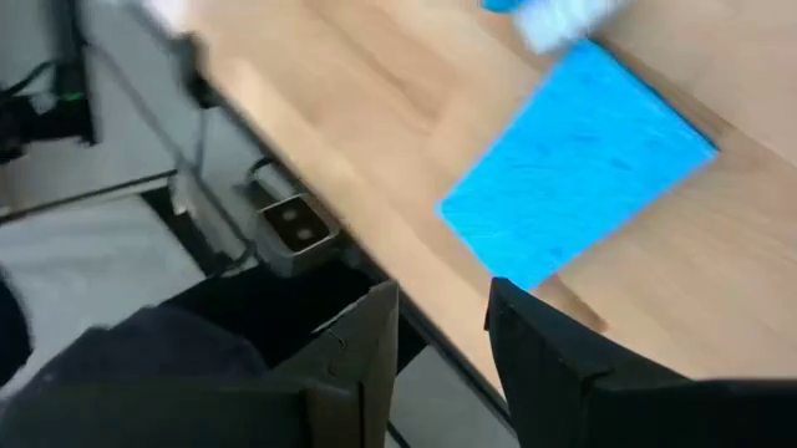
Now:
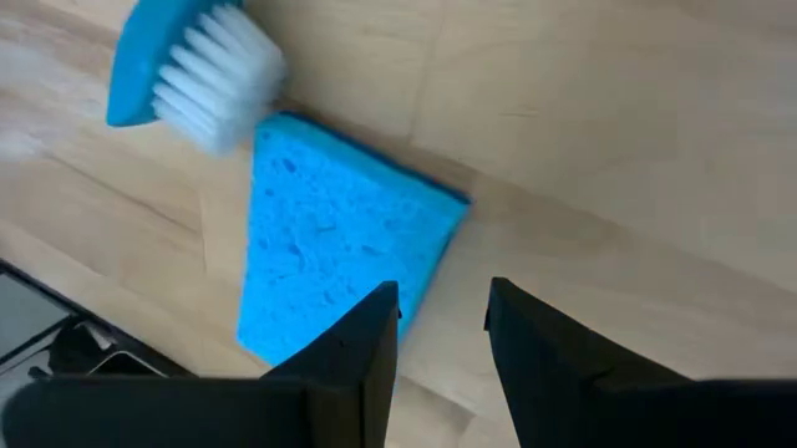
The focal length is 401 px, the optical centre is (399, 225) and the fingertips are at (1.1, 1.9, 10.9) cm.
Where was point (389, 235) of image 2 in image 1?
[643, 154]
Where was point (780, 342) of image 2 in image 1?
out of view
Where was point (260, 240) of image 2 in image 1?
[519, 131]
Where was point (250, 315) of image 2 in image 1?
[464, 191]
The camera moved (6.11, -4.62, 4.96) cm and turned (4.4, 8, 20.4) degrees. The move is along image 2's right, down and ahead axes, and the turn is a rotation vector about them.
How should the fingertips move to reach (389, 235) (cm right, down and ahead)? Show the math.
Match in image 1: (643, 154)
Lens distortion: small
Without the rotation = (643, 154) rotated by (-4.4, -8, -20.4) degrees = (539, 124)
Parallax in x = 539 - 389 = 150 px
Pixels from centre = 539 - 399 = 140 px
Depth = (focal length * move right - pixels from centre * move ahead) / parallax = (401 * 6.11 - 140 * 4.96) / 150 = (2450.11 - 694.4) / 150 = 1755.71 / 150 = 11.7 cm
Right of the camera = (x - centre x) * depth / focal length = (389 - 399) * 11.7 / 401 = -0.3 cm
Down from the camera = (y - centre y) * depth / focal length = (235 - 225) * 11.7 / 401 = 0.3 cm
Offset = (right, down, depth) - fingertips = (-0.3, 0.3, 11.7) - (1.1, 1.9, 10.9) = (-1.4, -1.6, 0.8) cm
Between the fingers? maybe
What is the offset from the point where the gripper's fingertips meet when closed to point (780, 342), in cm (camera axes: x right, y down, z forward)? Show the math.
Match in image 1: out of view, so can't triangulate
Depth by eye ≈ 10.0 cm
Right of the camera = (x - centre x) * depth / focal length = (780 - 399) * 10.0 / 401 = 9.5 cm
Down from the camera = (y - centre y) * depth / focal length = (342 - 225) * 10.0 / 401 = 2.9 cm
Offset = (right, down, depth) - fingertips = (9.5, 2.9, 10.0) - (1.1, 1.9, 10.9) = (8.4, 1.0, -0.9) cm
Between the fingers? no
